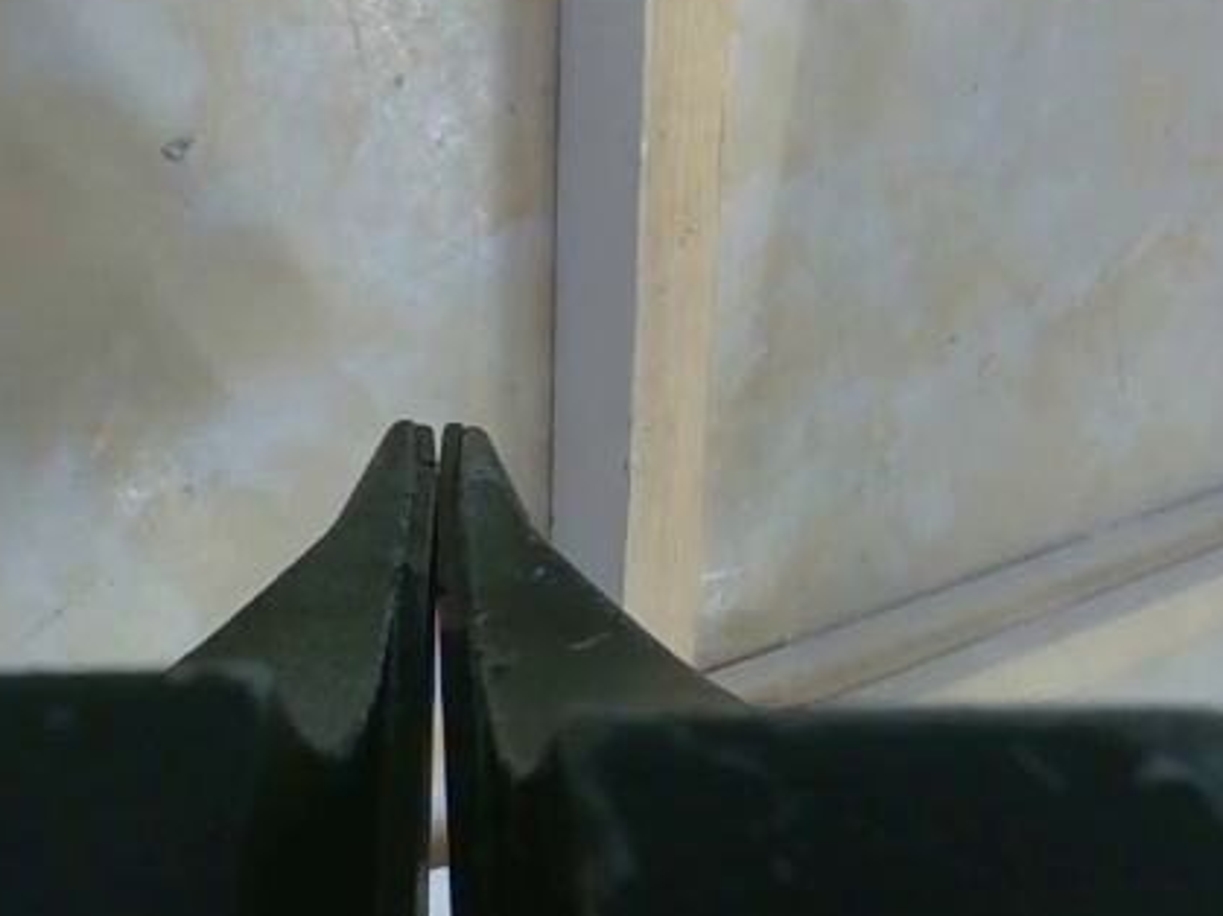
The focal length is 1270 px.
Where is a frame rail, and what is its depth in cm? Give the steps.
Pixel: (655, 109)
Edge pixels: (562, 112), (726, 119)
Apparent size = √((726 − 562)² + (119 − 112)²) = 164 px
Actual size ≈ 2.4 cm
Depth = focal length × actual size ÷ apparent size = 1270 × 2.4 ÷ 164 = 18.6 cm
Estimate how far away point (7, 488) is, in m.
0.165
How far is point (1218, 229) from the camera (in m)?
0.280
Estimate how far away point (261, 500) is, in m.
0.183
